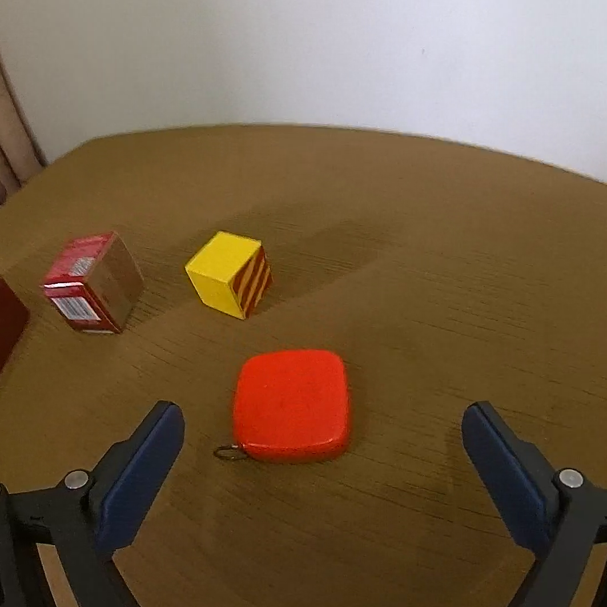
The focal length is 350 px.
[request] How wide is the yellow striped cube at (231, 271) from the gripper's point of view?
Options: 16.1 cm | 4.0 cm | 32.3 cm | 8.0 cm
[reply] 4.0 cm
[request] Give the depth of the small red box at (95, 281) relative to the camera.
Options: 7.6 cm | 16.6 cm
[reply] 16.6 cm
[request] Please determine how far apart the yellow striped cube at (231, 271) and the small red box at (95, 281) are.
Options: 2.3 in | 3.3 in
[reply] 3.3 in
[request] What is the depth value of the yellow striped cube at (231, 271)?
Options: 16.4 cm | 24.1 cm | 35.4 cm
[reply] 16.4 cm
